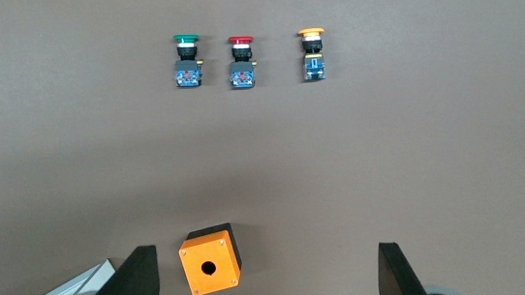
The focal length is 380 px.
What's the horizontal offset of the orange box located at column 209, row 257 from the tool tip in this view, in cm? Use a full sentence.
Seen from the wrist camera, the orange box located at column 209, row 257 is offset from the fingertips by 11.0 centimeters left.
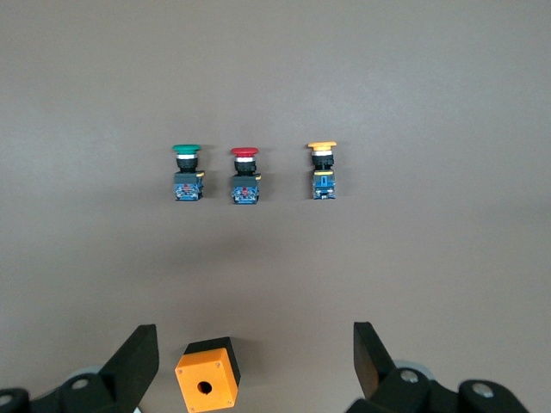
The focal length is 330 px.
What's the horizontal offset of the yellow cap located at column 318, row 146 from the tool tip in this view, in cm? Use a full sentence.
Seen from the wrist camera, the yellow cap located at column 318, row 146 is offset from the fingertips by 6.9 centimeters right.
